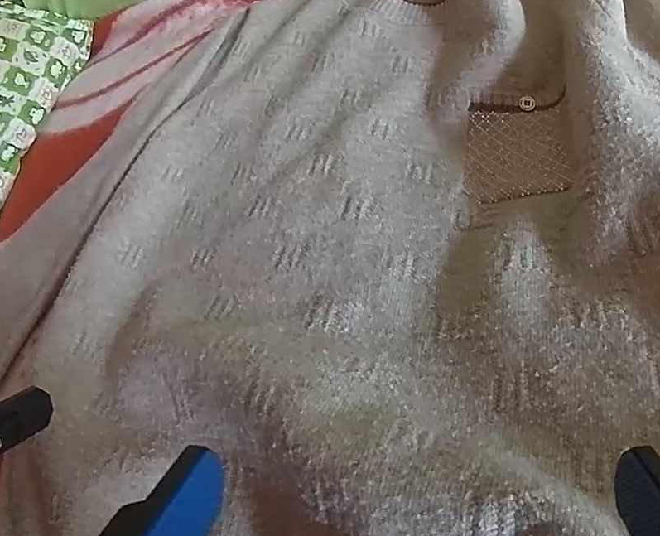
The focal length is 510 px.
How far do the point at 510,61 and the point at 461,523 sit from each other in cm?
29.0

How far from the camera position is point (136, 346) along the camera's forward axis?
0.267 meters

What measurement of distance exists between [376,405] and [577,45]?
24.7 cm

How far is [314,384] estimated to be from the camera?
0.195m

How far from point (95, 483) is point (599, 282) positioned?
24.8cm

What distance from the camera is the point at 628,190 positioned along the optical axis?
199 millimetres

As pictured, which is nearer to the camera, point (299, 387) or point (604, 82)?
point (299, 387)

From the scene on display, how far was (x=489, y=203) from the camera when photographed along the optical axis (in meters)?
0.266

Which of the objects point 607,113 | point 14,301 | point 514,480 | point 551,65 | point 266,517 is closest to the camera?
point 514,480

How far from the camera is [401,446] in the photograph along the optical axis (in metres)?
0.157

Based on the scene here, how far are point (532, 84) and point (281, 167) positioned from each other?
17.6 centimetres

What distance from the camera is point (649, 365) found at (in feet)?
0.510

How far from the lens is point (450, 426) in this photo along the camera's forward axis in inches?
6.82

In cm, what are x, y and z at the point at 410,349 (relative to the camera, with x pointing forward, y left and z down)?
(22.0, -3.5, 3.5)

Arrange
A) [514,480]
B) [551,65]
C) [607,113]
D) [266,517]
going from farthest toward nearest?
1. [551,65]
2. [607,113]
3. [266,517]
4. [514,480]

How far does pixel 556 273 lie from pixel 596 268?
0.019 meters

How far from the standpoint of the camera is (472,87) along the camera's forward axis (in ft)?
1.037

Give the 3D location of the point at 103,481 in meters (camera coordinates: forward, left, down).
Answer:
(0.212, 0.112, 0.097)

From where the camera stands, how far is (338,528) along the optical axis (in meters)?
0.147

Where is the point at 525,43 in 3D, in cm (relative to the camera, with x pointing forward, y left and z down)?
(30.8, -12.7, -15.7)

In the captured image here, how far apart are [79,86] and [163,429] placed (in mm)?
576

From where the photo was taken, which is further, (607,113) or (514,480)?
(607,113)
